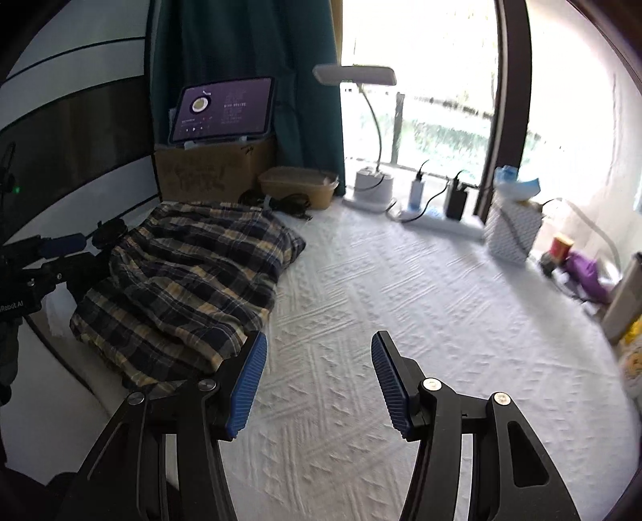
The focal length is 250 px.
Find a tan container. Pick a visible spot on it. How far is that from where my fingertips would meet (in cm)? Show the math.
Where the fingertips would meet: at (320, 341), depth ≈ 12.9 cm
Tan container: at (299, 186), depth ≈ 46.6 cm
Ahead = object depth - fingertip depth = 46.6 - 12.9 = 33.7 cm
Right of the fingertips ≈ -4.0 cm
Down from the fingertips ≈ -21.0 cm
Straight-line distance = √(ahead² + right² + down²) = √(33.7² + (-4.0)² + (-21.0)²) = 39.9 cm
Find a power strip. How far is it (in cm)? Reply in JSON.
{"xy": [441, 221], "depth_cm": 45.1}
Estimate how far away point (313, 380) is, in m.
0.21
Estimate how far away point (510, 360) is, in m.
0.21
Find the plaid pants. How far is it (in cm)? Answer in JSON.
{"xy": [180, 280], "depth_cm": 23.5}
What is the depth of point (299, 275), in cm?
33.4
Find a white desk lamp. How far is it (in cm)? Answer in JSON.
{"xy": [373, 188], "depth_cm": 51.6}
